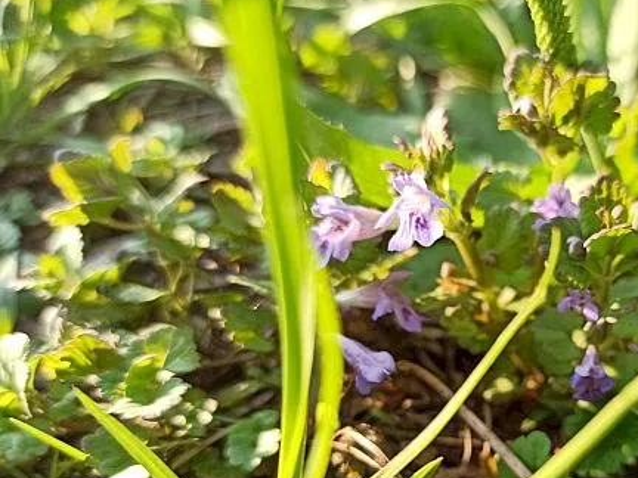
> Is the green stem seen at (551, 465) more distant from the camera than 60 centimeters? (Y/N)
N
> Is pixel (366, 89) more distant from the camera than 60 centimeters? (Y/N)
N
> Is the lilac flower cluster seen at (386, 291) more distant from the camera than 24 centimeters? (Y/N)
Y
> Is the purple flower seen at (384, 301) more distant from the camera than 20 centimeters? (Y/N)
Y
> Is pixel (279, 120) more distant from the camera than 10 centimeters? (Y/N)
Y
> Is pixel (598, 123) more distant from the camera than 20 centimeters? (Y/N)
Y
